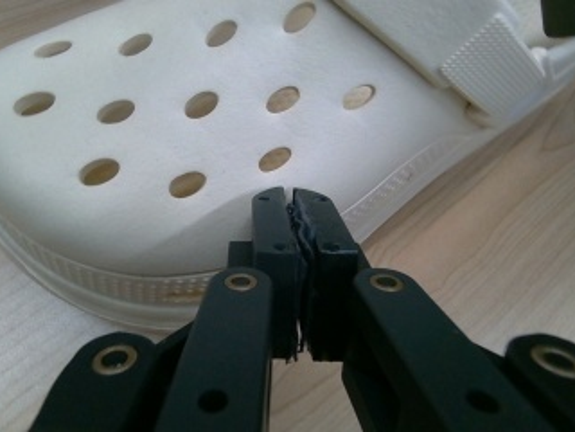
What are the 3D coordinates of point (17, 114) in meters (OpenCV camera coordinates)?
(-0.082, -0.031, 0.110)

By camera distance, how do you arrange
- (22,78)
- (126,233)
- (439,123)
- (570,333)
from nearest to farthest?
(126,233) < (22,78) < (439,123) < (570,333)

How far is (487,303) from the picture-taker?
0.17 m

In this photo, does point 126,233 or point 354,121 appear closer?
point 126,233

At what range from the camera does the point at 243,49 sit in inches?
5.28

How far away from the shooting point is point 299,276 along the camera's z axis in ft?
0.27

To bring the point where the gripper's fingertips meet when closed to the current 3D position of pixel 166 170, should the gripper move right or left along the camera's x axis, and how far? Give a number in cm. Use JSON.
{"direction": "left", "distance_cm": 3.4}

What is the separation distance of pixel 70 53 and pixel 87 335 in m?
0.10

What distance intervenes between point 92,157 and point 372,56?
99 mm

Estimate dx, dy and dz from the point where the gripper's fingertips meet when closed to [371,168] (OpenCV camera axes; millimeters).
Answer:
(28, -18, 18)

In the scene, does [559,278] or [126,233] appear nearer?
[126,233]

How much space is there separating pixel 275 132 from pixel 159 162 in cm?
3.7

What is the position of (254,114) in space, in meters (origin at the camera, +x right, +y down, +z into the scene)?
(-0.011, -0.032, 0.124)

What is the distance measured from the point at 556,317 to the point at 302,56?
6.04 inches

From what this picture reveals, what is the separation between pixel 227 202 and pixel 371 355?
2.25 inches

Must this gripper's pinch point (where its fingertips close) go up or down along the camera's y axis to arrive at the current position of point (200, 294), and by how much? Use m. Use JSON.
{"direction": "down", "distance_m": 0.022}

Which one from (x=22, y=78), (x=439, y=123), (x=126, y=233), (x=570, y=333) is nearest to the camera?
(x=126, y=233)

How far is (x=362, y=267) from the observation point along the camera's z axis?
0.08m

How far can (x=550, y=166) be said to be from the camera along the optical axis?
20.6 cm

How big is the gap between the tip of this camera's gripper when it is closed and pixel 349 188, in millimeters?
27

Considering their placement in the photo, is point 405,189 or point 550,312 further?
point 550,312

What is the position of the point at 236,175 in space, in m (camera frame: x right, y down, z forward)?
(-0.015, -0.012, 0.114)

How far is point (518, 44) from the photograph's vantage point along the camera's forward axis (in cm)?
13.0

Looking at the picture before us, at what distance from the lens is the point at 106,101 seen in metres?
0.12

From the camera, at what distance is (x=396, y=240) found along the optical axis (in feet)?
0.57

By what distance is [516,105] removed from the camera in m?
0.15

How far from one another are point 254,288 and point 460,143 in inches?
4.86
